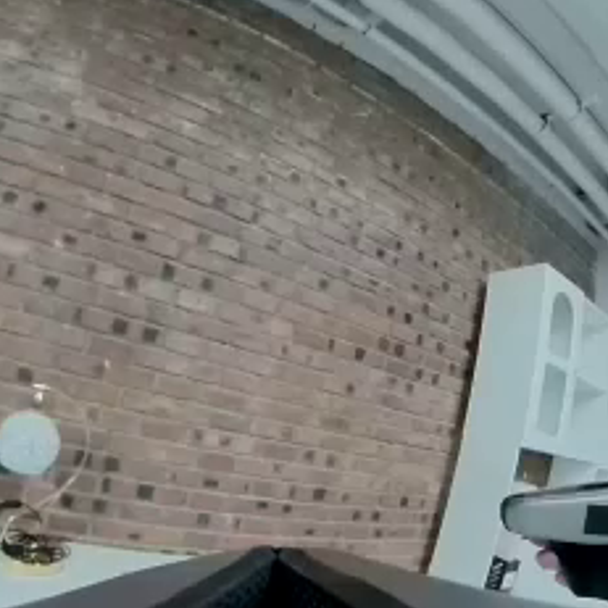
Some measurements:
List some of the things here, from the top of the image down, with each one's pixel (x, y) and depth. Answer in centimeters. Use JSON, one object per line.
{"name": "white shelf", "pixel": [561, 314], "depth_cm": 135.8}
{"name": "white shelf", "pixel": [551, 409], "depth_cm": 132.0}

